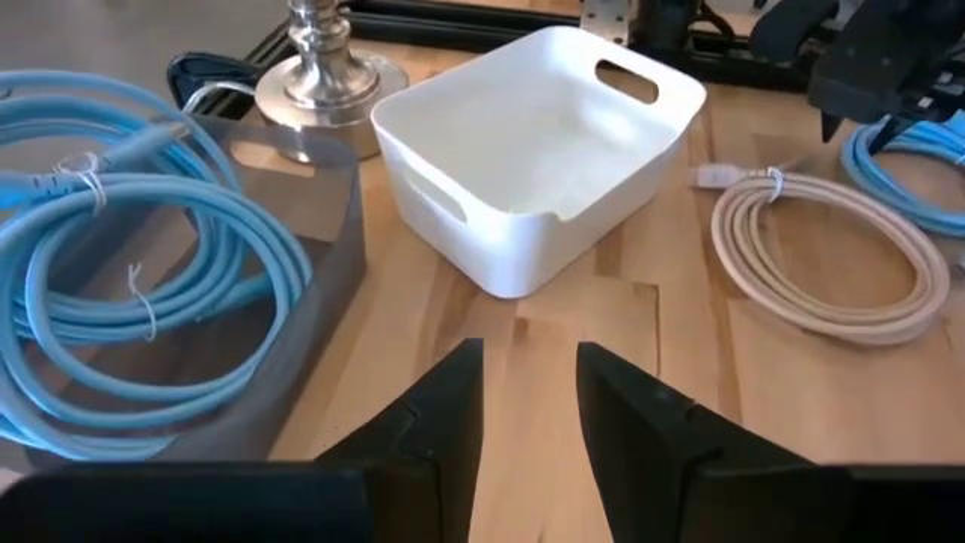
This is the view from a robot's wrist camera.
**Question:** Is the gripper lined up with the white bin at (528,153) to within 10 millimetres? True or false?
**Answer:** False.

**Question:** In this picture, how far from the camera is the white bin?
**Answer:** I'd estimate 392 millimetres.

